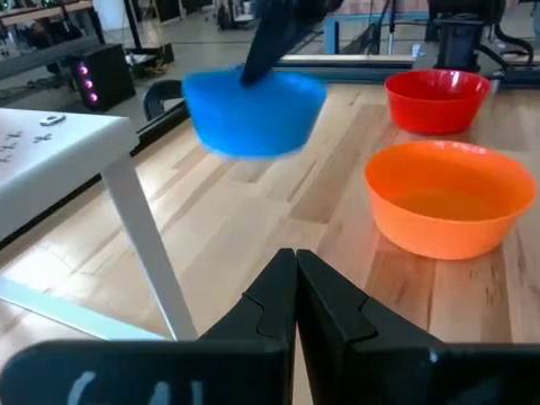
breadth of the orange bowl near [452, 191]	10.9 cm
lens-to-orange bowl near [452, 191] distance	32.0 cm
